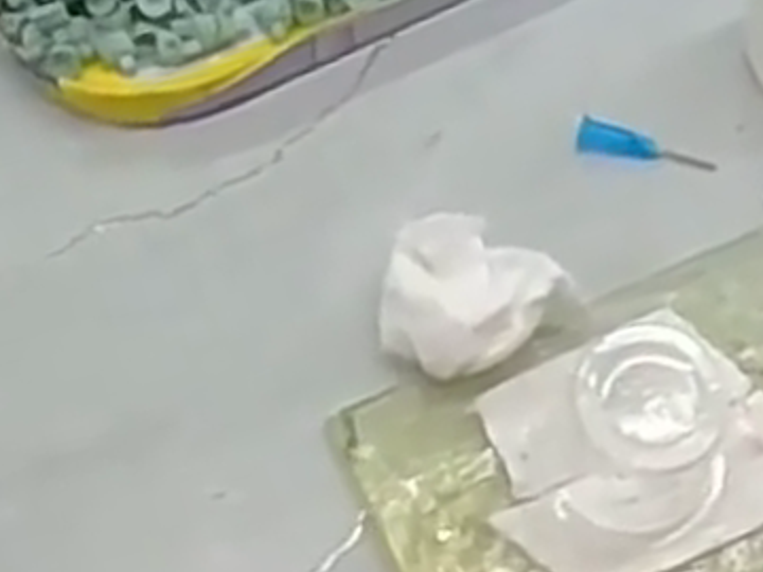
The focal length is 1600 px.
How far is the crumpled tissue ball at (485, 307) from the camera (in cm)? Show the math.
Edge pixels: (378, 295), (572, 295)
Physical size ≈ 3.9 cm
Size in the image = 572 - 378 = 194 px
Distance = focal length · physical size / size in the image = 1600 · 3.9 / 194 = 32.2 cm
